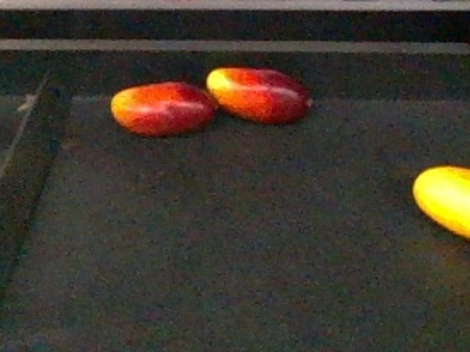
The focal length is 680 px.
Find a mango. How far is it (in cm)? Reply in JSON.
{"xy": [164, 108], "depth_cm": 79.0}
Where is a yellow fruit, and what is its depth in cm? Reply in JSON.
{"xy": [469, 202], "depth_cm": 63.6}
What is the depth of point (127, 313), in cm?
59.4
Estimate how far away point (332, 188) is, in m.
0.72
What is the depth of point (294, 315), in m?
0.59
